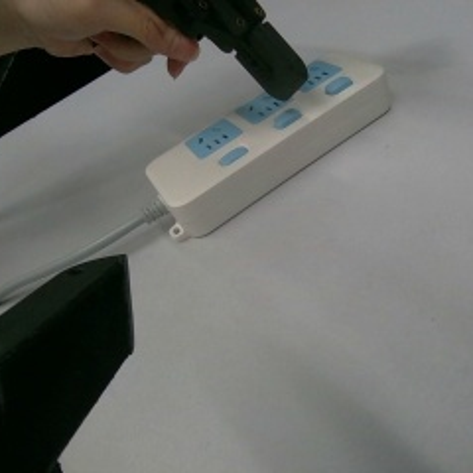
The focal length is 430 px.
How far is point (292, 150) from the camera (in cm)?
26.6
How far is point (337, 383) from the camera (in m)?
0.176
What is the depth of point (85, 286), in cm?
7.8
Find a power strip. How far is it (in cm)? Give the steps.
Position in the image: (213, 174)
Opposite edges: (165, 205), (383, 70)
Size in the image = sqrt((383 - 165)^2 + (205 - 70)^2) = 256 px
Real size: about 16.1 cm
Depth = focal length * real size / size in the image = 430 * 16.1 / 256 = 27.0 cm
